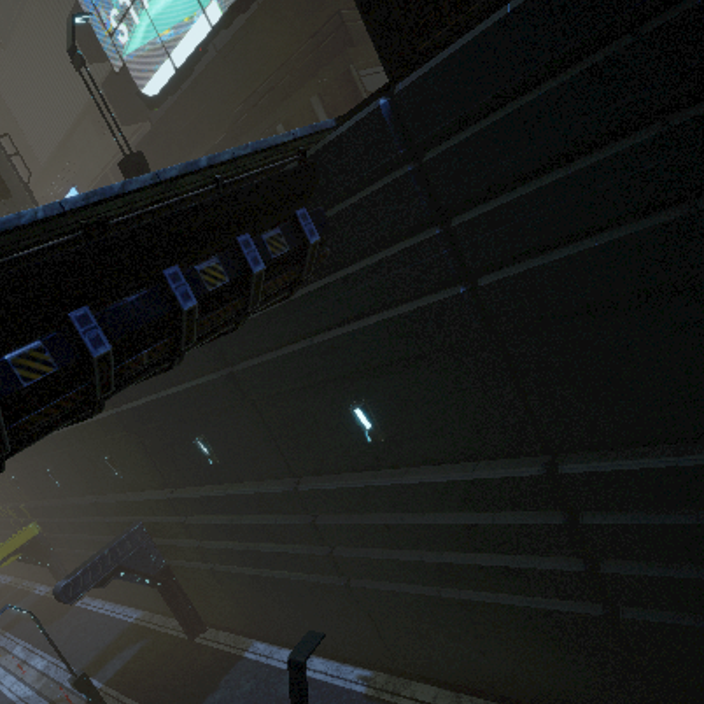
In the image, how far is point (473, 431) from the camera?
9.82 metres

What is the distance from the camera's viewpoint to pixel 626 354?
26.4 feet

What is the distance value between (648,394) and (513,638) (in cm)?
621

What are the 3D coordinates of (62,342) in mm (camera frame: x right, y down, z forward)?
(-3047, -101, 5538)

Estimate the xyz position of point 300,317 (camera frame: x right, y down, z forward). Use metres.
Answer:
(-1.01, -0.60, 10.51)

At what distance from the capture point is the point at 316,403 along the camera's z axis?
1160cm

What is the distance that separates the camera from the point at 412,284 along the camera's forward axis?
9.00m

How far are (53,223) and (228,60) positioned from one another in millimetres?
18712

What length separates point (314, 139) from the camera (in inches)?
374

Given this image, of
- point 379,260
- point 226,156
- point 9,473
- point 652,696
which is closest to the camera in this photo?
point 226,156

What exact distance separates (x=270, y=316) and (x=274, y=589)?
8.93 m

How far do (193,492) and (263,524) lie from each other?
2.84m

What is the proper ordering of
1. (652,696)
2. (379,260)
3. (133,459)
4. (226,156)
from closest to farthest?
(226,156)
(379,260)
(652,696)
(133,459)

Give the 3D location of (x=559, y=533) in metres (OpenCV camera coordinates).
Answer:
(3.32, 3.00, 9.52)

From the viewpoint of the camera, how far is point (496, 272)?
8328mm

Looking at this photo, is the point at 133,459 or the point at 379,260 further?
the point at 133,459

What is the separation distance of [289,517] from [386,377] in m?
5.48

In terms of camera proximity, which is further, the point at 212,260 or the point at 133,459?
the point at 133,459

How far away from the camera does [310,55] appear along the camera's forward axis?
2144 centimetres

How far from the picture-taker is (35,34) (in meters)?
33.2

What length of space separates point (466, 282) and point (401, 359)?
6.13 feet

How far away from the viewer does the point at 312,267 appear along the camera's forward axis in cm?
908
